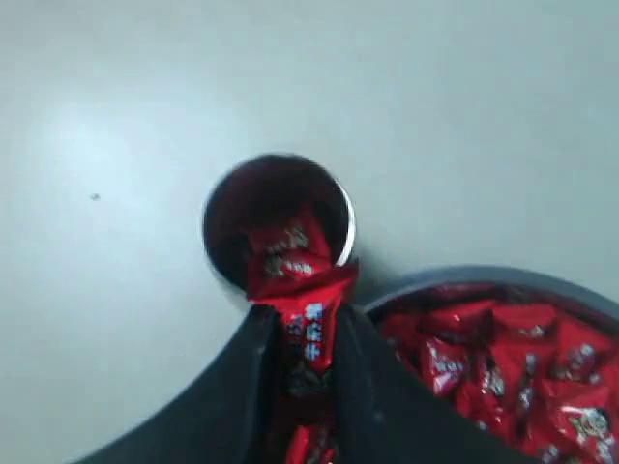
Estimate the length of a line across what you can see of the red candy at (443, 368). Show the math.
Physical size ≈ 2.1 cm
Edges: (420, 360), (462, 376)
Size in the image = sqrt((462 - 420)^2 + (376 - 360)^2) = 45 px
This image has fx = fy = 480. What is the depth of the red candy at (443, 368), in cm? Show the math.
Distance = focal length * physical size / size in the image = 480 * 2.1 / 45 = 22.4 cm
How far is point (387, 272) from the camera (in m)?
0.270
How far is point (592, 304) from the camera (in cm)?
22.2
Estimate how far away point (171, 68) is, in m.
0.329
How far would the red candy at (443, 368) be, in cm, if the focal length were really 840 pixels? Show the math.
Distance = focal length * physical size / size in the image = 840 * 2.1 / 45 = 39.2 cm
